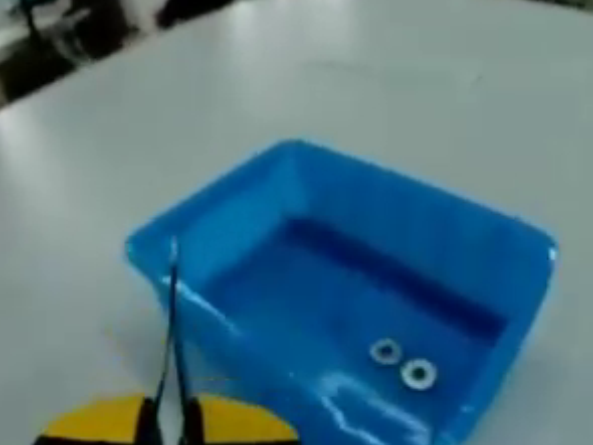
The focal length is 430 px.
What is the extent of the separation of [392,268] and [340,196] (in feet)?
0.16

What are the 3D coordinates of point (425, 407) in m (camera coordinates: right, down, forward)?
(0.060, 0.079, 0.168)

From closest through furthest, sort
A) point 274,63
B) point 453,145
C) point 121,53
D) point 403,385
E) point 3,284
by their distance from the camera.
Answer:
point 403,385, point 3,284, point 453,145, point 274,63, point 121,53

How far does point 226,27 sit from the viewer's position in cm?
76.6

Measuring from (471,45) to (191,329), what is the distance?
538 mm

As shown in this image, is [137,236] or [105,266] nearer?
[137,236]

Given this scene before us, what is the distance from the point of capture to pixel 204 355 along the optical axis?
199 mm

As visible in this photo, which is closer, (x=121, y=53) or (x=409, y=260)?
(x=409, y=260)

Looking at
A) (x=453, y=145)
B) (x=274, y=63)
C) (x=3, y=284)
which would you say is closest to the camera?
(x=3, y=284)

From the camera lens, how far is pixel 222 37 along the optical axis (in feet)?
2.32

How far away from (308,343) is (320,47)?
485 mm

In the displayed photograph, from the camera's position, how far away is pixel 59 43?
1.84m

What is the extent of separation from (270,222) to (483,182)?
160mm

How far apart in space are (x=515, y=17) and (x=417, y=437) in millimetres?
752

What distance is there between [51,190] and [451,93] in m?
0.41

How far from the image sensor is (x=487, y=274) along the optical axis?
0.19 metres

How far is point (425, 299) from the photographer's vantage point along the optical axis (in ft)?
0.70

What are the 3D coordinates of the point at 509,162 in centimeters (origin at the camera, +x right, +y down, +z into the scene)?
(17.3, -4.2, 30.7)

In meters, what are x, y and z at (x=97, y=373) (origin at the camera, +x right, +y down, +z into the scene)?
(-0.097, 0.080, 0.192)

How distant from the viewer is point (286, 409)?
15.5 cm

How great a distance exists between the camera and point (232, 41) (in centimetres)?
66.8

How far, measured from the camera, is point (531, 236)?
0.552 feet
